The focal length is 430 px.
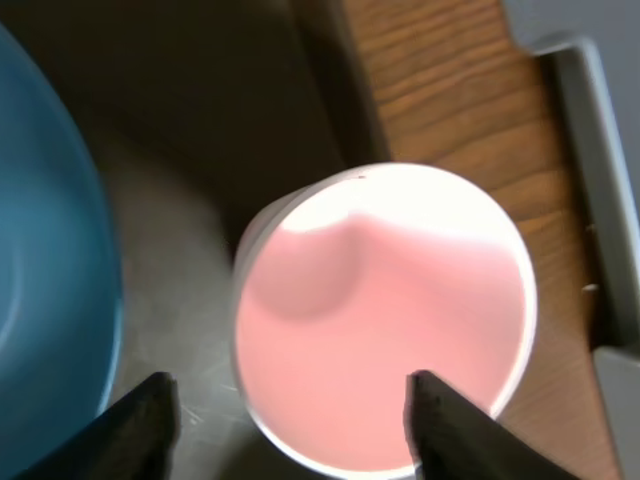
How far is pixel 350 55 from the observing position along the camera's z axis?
17.6cm

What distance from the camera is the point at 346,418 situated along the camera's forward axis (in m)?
0.12

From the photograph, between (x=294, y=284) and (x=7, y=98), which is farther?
(x=294, y=284)

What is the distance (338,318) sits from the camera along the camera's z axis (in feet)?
0.55

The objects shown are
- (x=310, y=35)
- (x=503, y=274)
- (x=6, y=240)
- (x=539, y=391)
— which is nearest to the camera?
(x=503, y=274)

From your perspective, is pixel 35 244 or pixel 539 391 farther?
pixel 539 391

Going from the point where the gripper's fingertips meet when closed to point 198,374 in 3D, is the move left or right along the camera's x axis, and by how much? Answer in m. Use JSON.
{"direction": "left", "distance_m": 0.042}

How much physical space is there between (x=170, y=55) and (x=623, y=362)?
0.806ft

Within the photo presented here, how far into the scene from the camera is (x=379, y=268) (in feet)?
0.54

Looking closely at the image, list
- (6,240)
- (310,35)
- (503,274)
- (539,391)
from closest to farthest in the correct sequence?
(503,274)
(6,240)
(310,35)
(539,391)

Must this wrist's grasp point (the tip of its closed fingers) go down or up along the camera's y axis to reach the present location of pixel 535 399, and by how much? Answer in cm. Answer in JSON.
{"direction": "down", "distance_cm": 4.8}

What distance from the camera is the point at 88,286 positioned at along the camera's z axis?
0.14m

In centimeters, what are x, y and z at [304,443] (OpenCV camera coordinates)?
(-0.4, 4.8, 10.1)

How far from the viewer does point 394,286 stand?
156 millimetres

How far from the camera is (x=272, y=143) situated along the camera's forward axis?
0.17 meters

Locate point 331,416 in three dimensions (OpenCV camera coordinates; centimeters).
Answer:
(0.3, 4.7, 11.6)

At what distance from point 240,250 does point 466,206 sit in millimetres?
93

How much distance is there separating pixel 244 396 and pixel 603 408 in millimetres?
236

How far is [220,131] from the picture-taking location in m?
0.16

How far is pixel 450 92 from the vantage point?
0.19 m

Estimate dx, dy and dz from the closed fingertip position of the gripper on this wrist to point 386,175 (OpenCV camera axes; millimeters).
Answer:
(23, -48, 3)

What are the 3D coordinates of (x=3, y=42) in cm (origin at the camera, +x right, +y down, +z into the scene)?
(-7.9, -5.0, 10.1)

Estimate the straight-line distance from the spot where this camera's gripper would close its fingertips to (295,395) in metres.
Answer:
0.03

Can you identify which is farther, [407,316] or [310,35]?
[310,35]

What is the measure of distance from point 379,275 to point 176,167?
0.284 feet

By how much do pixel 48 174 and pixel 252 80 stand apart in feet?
0.26

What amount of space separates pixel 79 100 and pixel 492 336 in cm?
15.5
